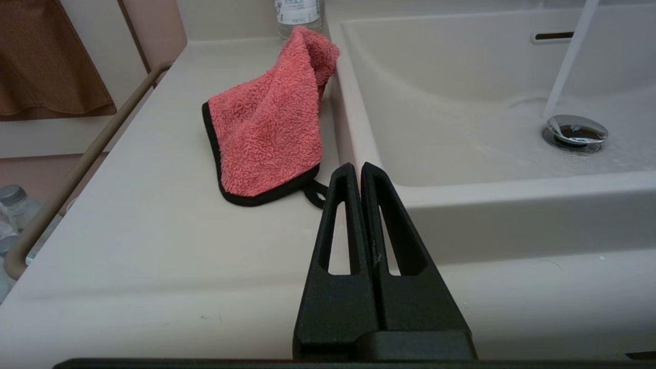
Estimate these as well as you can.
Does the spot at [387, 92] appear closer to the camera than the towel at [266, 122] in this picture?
no

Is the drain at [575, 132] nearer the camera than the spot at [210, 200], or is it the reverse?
spot at [210, 200]

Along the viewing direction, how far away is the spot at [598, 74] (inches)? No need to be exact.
18

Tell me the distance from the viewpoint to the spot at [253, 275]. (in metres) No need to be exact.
0.21

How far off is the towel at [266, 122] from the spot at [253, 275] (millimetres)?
112

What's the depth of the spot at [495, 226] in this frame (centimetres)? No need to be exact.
19

